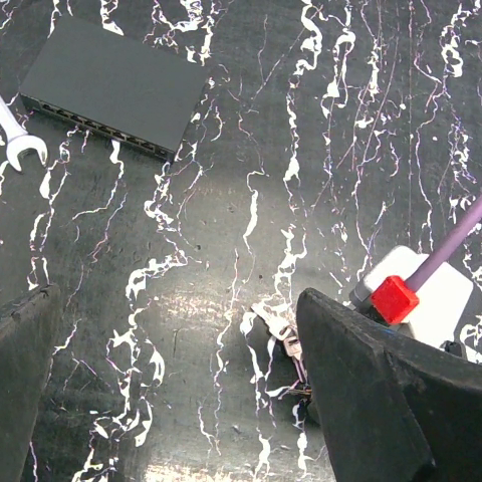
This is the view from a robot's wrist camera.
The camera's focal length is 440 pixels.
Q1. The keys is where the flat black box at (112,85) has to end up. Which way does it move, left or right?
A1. right

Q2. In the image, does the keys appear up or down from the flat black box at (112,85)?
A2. down

